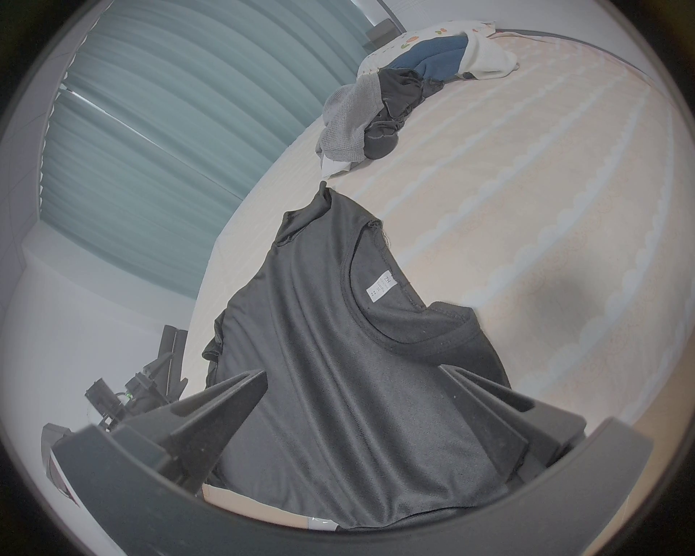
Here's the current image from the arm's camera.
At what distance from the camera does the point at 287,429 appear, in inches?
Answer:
Around 7.1 in.
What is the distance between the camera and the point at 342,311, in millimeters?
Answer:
Around 206 mm.
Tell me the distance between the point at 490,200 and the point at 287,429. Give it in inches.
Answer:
Around 13.1 in.
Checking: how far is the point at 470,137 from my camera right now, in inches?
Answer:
Around 7.2 in.
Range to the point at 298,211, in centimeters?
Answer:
Around 36.4 cm.
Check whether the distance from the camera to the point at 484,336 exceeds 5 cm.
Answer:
Yes.
